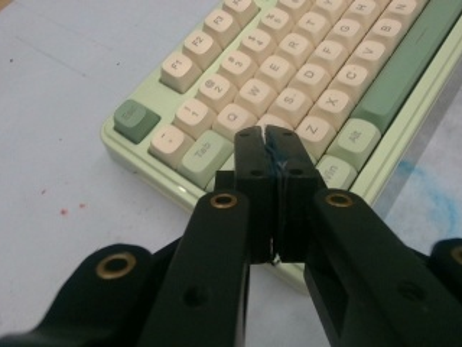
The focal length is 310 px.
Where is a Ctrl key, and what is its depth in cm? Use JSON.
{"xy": [134, 119], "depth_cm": 16.1}
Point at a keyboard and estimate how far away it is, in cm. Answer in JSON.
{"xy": [331, 68], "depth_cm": 16.5}
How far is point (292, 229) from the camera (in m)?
0.086
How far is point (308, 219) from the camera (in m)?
0.082
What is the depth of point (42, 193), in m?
0.198
